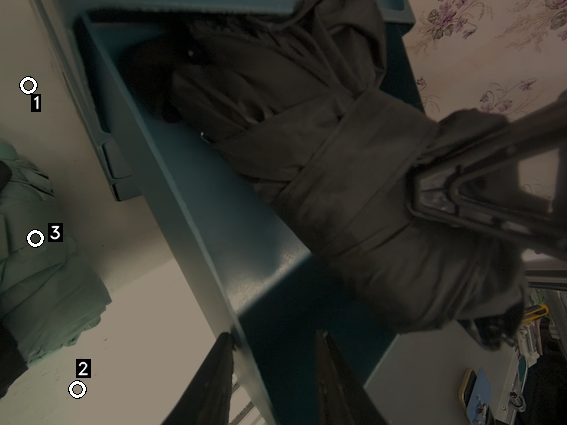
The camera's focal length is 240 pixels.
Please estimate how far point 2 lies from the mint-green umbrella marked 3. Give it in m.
0.133
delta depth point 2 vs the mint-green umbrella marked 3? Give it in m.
0.037
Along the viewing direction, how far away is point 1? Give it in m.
0.222
